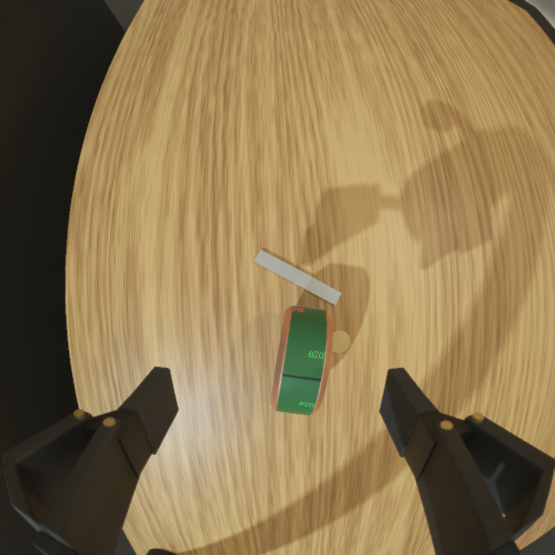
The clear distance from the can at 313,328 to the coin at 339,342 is 0.8 cm.
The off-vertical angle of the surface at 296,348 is 65 deg.
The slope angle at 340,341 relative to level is 0 deg.
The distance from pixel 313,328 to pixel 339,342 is 7.9 cm.
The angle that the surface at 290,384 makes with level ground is 8 deg.
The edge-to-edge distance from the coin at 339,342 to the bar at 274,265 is 2.4 cm.
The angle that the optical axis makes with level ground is 85 deg.
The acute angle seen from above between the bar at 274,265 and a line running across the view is 29 deg.
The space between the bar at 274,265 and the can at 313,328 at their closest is 2.1 cm.
